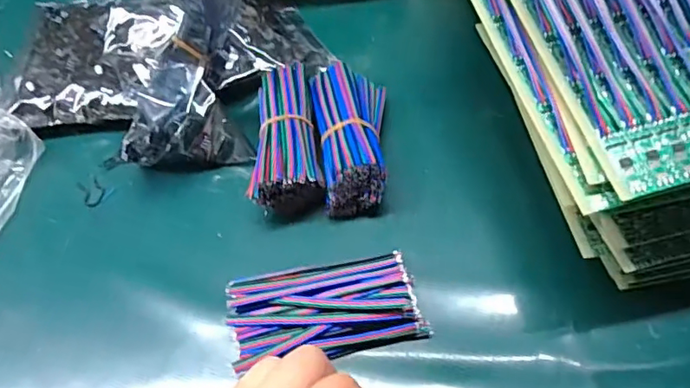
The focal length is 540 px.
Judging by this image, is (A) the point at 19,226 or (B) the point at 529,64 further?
(A) the point at 19,226

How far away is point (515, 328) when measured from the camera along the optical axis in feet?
0.970

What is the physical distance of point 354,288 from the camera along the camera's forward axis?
0.299 metres

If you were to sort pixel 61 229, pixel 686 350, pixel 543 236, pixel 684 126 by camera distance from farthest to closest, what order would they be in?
pixel 61 229, pixel 543 236, pixel 686 350, pixel 684 126

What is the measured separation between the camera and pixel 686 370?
272 millimetres

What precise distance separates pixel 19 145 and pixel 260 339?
24.5 centimetres

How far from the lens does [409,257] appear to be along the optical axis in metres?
0.325

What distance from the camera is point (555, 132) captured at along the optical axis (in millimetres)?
265

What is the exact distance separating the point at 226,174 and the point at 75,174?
108 mm

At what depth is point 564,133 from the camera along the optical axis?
260mm

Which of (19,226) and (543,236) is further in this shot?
(19,226)

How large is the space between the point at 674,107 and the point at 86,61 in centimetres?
39.7

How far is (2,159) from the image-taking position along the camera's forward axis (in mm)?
387

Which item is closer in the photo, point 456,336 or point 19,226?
point 456,336

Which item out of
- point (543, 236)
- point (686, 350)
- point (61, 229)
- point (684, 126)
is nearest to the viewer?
point (684, 126)

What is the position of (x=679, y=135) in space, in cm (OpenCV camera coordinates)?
(14.9, -2.6, 24.1)

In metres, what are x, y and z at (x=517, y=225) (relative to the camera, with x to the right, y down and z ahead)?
(0.105, 0.019, 0.330)

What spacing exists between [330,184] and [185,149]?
10.7 cm

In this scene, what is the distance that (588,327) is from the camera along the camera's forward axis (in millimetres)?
289

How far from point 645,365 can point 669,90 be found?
0.452 ft

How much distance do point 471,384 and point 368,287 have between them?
0.237 ft

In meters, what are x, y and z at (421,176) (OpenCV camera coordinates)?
(0.050, -0.012, 0.354)

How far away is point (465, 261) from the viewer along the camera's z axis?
32.3cm
